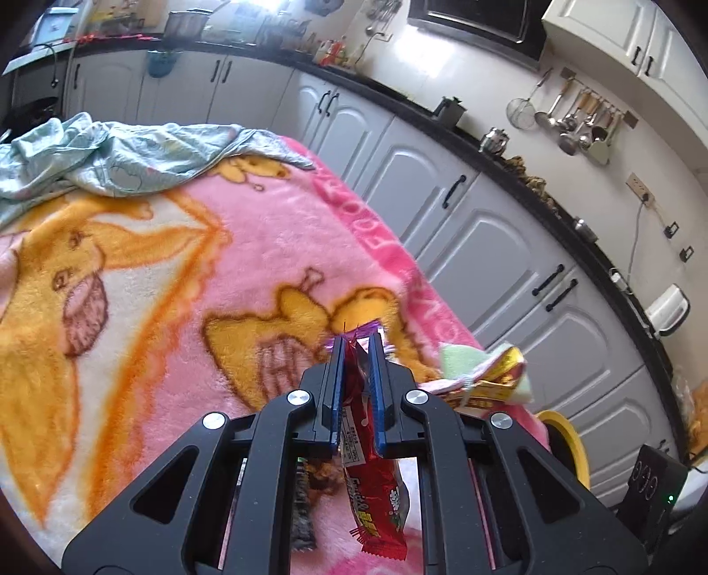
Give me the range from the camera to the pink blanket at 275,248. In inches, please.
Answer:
11.4 inches.
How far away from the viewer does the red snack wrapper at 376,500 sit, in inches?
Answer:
3.5 inches.
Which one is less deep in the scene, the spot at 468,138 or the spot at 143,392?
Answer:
The spot at 143,392.
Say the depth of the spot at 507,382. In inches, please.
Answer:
7.6 inches.
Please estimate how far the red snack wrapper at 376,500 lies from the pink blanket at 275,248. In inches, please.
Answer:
10.1 inches.
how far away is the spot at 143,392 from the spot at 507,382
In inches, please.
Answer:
11.0 inches.
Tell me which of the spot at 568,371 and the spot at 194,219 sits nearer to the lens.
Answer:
The spot at 194,219.
